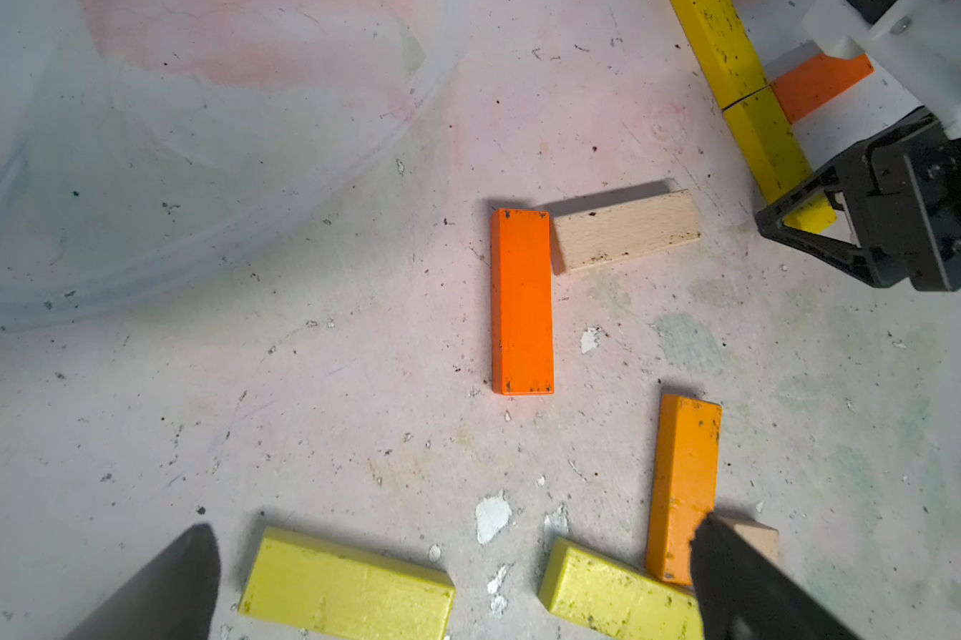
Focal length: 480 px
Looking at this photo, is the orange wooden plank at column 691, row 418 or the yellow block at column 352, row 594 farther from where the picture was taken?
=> orange wooden plank
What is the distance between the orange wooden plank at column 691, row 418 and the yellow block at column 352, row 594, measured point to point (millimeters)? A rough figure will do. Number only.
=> 185
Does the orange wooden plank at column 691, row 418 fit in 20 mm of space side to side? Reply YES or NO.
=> NO
